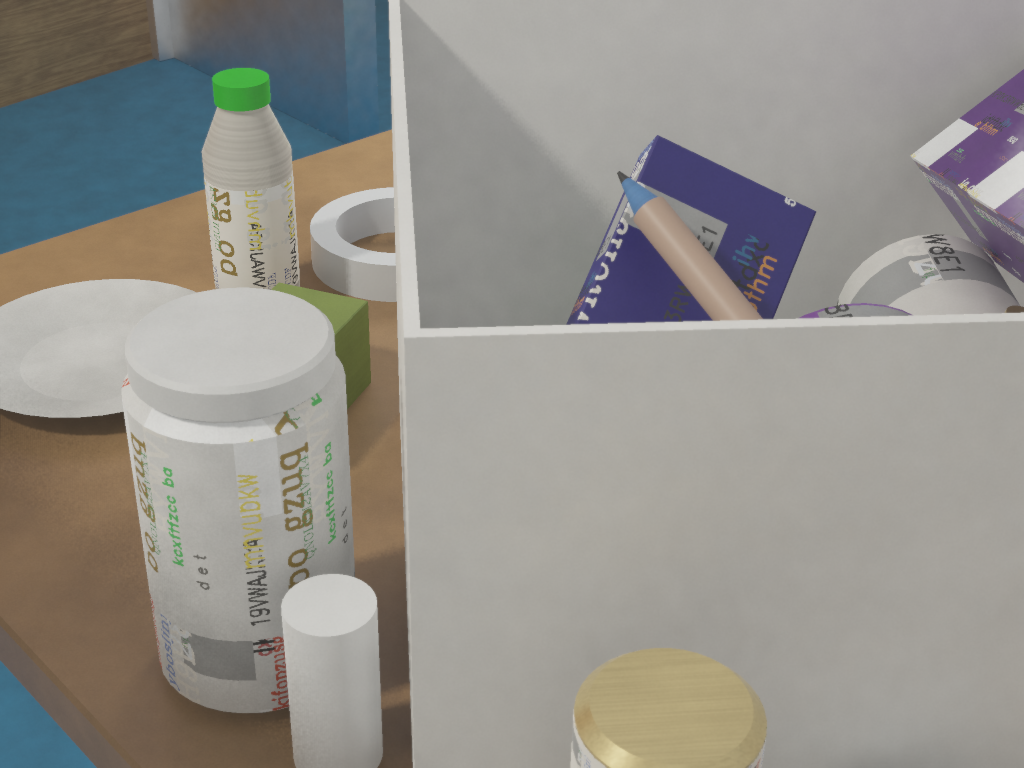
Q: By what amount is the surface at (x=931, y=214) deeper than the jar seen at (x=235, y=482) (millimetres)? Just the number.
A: 211
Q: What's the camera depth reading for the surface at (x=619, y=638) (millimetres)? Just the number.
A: 472
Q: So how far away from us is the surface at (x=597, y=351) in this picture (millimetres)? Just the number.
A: 415
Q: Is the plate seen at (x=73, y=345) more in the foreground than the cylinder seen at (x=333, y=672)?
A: nope
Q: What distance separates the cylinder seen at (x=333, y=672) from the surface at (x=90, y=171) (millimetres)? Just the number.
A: 2586
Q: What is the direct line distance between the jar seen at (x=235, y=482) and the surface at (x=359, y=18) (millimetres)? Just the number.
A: 2549
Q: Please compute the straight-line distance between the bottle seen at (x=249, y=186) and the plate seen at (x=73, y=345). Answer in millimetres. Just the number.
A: 130
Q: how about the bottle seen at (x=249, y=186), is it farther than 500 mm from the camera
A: yep
